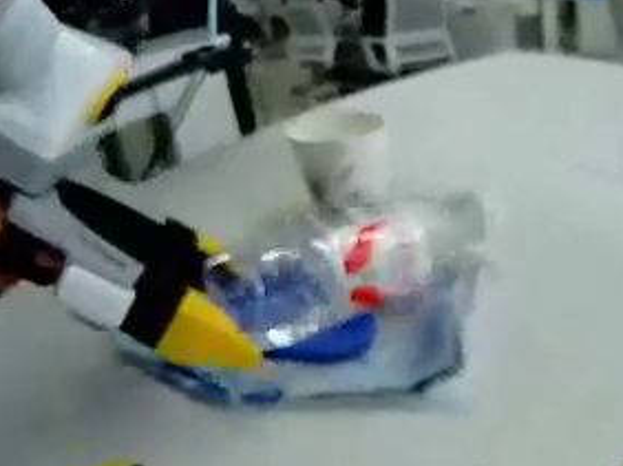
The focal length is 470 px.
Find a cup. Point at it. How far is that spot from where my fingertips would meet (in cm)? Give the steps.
Where the fingertips would meet: pixel (409, 458), depth ≈ 12.8 cm
Cup: pixel (341, 144), depth ≈ 29.9 cm
Ahead = object depth - fingertip depth = 29.9 - 12.8 = 17.1 cm
Right of the fingertips ≈ -3.0 cm
Down from the fingertips ≈ -13.6 cm
Straight-line distance = √(ahead² + right² + down²) = √(17.1² + (-3.0)² + (-13.6)²) = 22.1 cm
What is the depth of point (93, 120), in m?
0.17
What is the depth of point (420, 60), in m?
2.99
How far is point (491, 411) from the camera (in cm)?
20.2
